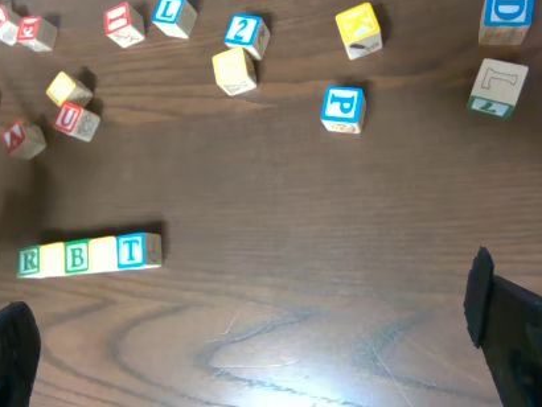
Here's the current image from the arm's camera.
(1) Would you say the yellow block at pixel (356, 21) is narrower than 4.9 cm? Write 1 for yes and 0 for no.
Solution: 1
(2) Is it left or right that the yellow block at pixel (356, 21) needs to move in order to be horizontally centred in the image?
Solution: left
